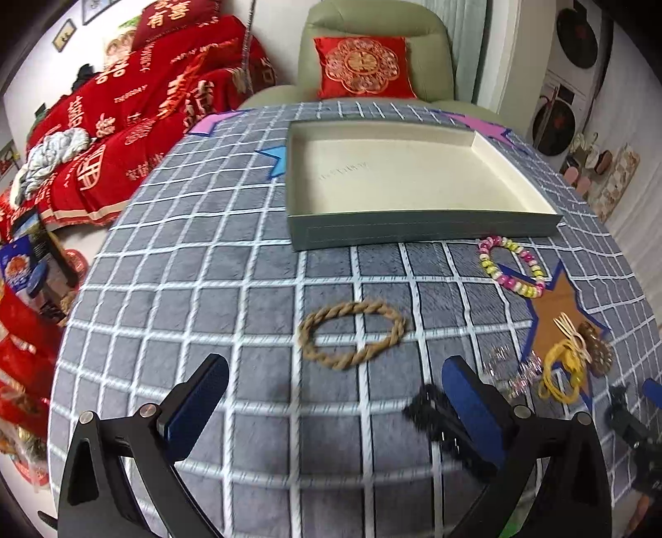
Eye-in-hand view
**As seen in the photo, which lies farther from the camera: the shallow grey tray located at [422, 226] or the black hair clip located at [438, 418]? Tell me briefly.**
The shallow grey tray, I'd say.

**what is distance of the red cushion located at [364, 73] to the camera
Tell me briefly.**
Around 78.2 cm.

**The surface at [373, 296] and the surface at [350, 131]: which one is nearer to the camera? Tell me briefly.**
The surface at [373, 296], by the look of it.

**How much greater is the camera distance to the surface at [169, 160] than to the surface at [477, 331]? Tell me briefly.**
The surface at [169, 160] sits 15.5 cm further back.

